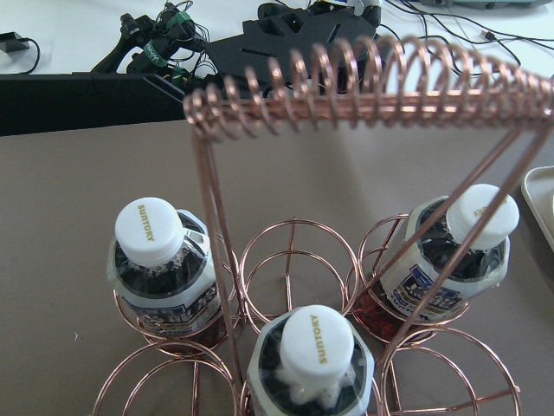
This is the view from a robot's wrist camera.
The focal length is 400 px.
### If the robot exchanged the positions of the cap at x=149, y=227 and the bottle at x=310, y=367, would the bottle at x=310, y=367 appear on the right or left of the cap at x=149, y=227?
left

### In image terms, which way, right or left, should the gripper shift to go from the cap at x=149, y=227 over to the bottle at x=310, y=367?
right

